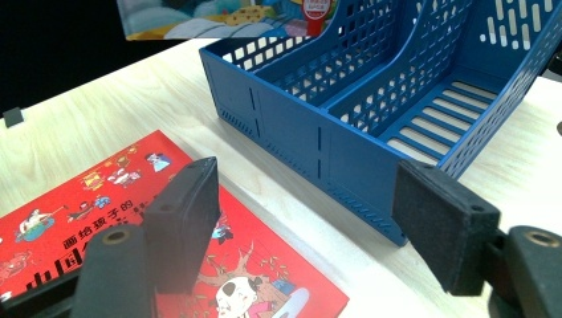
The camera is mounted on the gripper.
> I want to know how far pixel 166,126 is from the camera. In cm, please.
35.5 centimeters
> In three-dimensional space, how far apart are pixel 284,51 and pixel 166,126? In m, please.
0.172 meters
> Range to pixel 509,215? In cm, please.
23.3 centimeters
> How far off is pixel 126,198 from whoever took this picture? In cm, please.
24.0 centimeters
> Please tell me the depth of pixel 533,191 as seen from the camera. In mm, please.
247 millimeters
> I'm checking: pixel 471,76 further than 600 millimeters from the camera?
no
